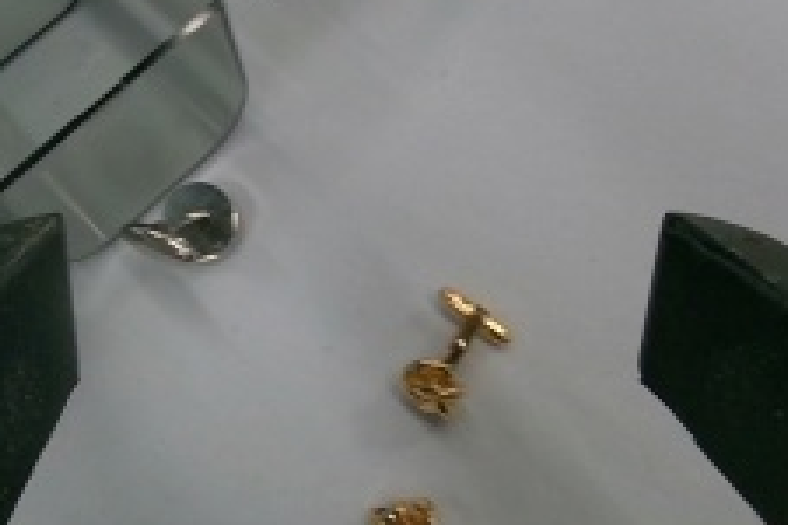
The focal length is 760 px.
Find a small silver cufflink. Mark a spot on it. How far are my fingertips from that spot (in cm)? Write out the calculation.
Where the fingertips would meet: pixel (377, 278), depth ≈ 11.2 cm
Small silver cufflink: pixel (190, 232), depth ≈ 17.6 cm
Ahead = object depth - fingertip depth = 17.6 - 11.2 = 6.4 cm
Right of the fingertips ≈ -3.8 cm
Down from the fingertips ≈ -0.7 cm
Total distance = √(ahead² + right² + down²) = √(6.4² + (-3.8)² + (-0.7)²) = 7.5 cm
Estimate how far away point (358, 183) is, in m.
0.18
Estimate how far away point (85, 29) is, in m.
0.20
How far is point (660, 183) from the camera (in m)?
0.17
